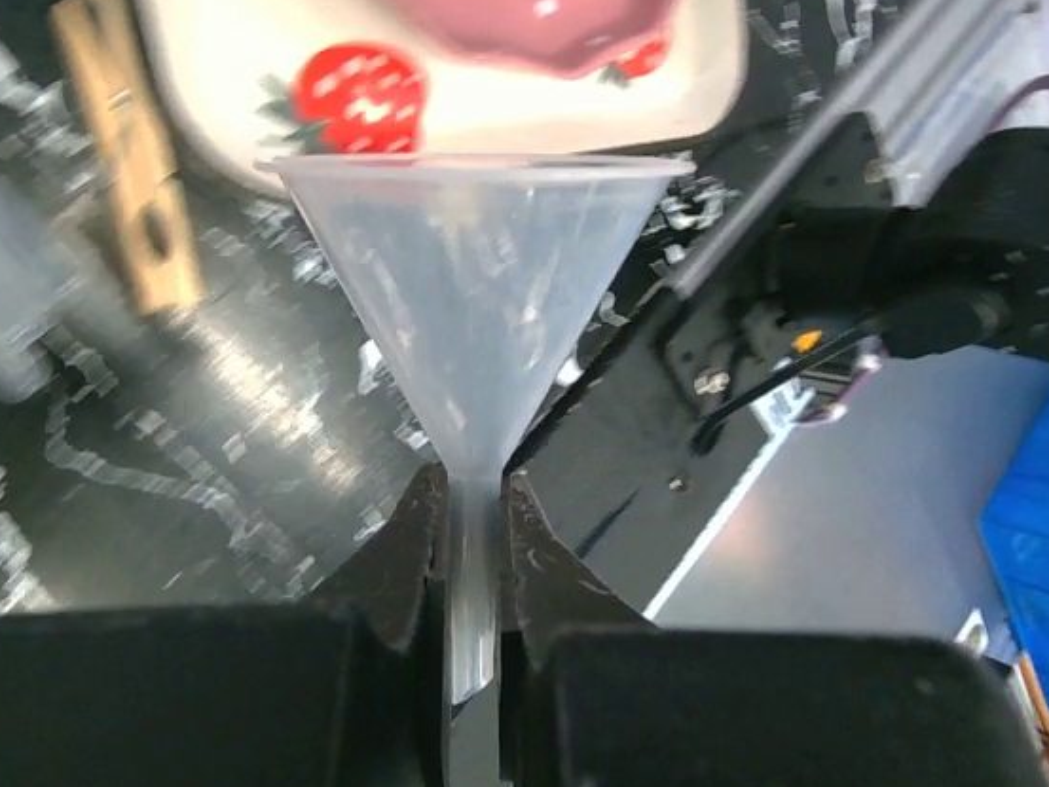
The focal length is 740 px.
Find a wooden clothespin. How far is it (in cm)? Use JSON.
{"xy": [93, 23], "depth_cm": 20.8}
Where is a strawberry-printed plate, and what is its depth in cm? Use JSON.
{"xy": [287, 44], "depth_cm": 24.4}
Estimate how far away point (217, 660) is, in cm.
3.3
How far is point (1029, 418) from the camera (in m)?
0.606
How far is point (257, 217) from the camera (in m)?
0.253
